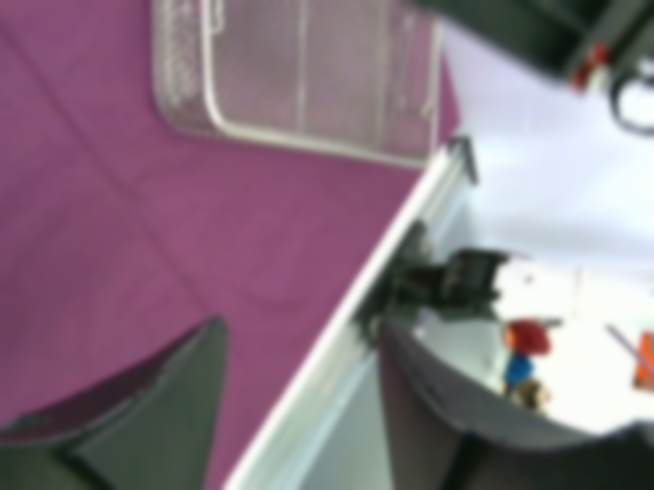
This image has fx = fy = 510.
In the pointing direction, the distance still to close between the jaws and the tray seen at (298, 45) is 38.9 centimetres.
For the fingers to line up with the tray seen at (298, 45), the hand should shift 2.2 centimetres left.
